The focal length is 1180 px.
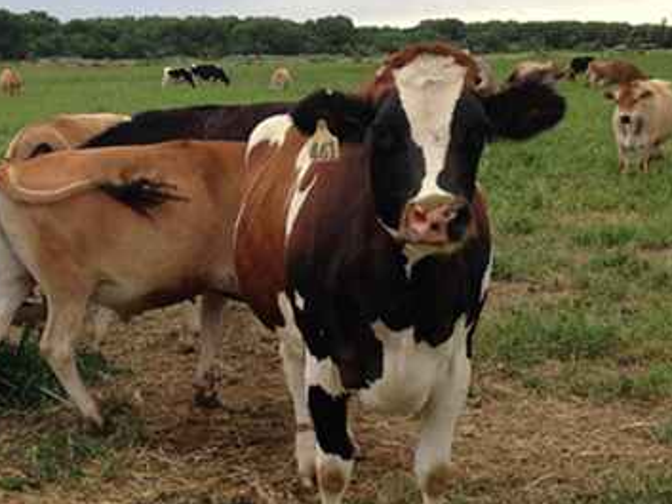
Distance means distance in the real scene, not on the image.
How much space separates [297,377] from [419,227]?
75.4 inches

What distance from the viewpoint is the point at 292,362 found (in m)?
5.11

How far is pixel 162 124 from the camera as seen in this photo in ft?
24.8

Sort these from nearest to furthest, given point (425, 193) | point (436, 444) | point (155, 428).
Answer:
1. point (425, 193)
2. point (436, 444)
3. point (155, 428)

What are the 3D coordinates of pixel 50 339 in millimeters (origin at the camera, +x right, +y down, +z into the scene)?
(-1409, 431, 5732)

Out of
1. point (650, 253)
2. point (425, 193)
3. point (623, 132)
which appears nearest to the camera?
point (425, 193)

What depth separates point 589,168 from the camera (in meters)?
15.8

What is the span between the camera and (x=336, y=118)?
12.6 feet

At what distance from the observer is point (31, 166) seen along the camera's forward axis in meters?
5.79

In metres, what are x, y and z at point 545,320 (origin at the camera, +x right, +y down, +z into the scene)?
(1.31, 0.44, 7.57)

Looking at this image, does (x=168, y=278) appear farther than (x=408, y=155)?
Yes

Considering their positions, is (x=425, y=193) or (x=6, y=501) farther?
(x=6, y=501)

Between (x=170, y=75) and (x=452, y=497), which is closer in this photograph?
(x=452, y=497)

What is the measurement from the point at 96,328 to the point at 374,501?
273 centimetres

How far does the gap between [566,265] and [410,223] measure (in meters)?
6.47

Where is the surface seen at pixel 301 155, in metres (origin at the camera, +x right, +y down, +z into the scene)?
(-0.14, -0.40, 4.90)

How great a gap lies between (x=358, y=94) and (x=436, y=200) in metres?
0.67

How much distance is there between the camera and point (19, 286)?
587cm

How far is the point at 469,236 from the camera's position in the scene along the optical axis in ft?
11.9

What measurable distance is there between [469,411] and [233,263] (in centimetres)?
143

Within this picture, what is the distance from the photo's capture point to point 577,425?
5.90 metres

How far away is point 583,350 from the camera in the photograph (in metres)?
7.09

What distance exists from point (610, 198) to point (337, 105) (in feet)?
31.3
